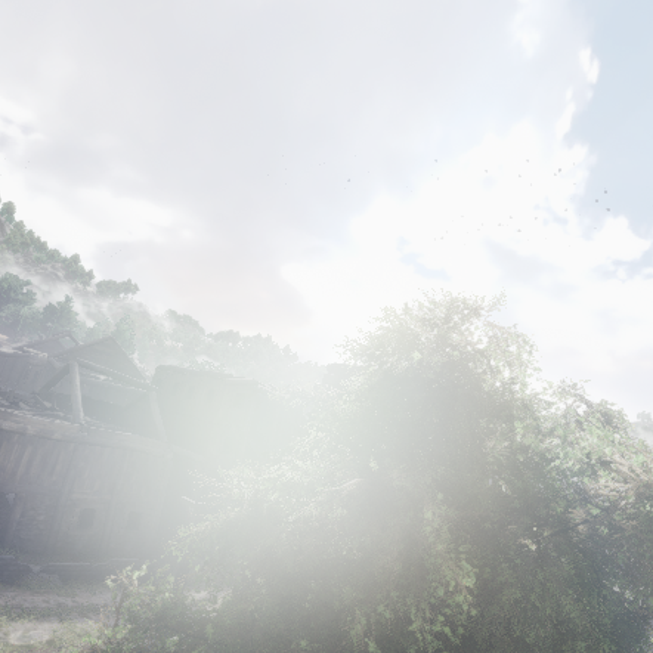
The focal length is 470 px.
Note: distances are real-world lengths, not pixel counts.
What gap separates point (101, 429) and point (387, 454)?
20.3m

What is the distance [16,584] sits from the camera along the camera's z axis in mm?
17671

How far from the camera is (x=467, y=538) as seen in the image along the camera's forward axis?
511cm

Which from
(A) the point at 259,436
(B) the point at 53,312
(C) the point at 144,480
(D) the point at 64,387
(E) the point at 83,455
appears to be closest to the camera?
(E) the point at 83,455

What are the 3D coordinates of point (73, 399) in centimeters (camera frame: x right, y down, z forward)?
(-1303, 392, 2485)

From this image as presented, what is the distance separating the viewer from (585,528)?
552 cm

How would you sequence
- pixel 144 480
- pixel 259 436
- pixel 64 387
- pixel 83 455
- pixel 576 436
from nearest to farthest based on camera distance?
pixel 576 436 < pixel 83 455 < pixel 144 480 < pixel 259 436 < pixel 64 387

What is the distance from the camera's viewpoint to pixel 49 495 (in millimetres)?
21975

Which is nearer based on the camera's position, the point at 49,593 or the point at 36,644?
the point at 36,644

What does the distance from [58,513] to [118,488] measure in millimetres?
2804

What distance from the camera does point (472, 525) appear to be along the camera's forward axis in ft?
16.9

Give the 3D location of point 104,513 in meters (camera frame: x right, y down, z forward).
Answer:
(-11.04, 9.45, 23.69)

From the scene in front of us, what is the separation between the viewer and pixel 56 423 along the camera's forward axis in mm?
22421

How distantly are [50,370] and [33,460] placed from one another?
63.5 ft

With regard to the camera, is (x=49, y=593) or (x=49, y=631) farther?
(x=49, y=593)

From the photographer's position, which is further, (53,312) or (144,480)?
(53,312)

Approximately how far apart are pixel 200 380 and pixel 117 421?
19.5ft

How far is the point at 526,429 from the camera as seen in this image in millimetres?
4548

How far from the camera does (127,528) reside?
24.8m

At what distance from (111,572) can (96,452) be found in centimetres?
571

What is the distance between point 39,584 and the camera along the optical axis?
18.0 metres

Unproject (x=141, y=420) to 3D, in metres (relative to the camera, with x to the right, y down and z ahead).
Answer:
(-11.31, 5.92, 29.30)

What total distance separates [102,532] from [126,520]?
1195mm
